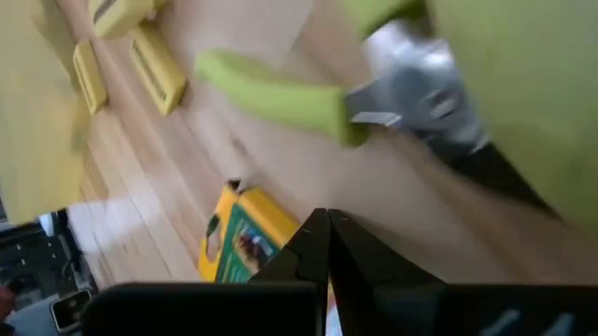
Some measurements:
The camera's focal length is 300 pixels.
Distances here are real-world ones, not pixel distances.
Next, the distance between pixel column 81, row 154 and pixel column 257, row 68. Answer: Around 0.264m.
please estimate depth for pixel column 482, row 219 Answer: Around 0.069m.
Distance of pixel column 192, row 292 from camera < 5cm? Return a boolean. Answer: True
